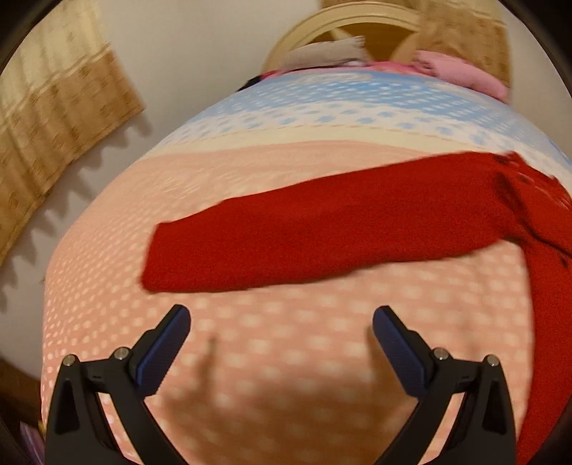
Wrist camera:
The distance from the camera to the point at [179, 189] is 285 mm.
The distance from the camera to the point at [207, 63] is 1420 mm.
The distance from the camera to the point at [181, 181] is 299 mm.
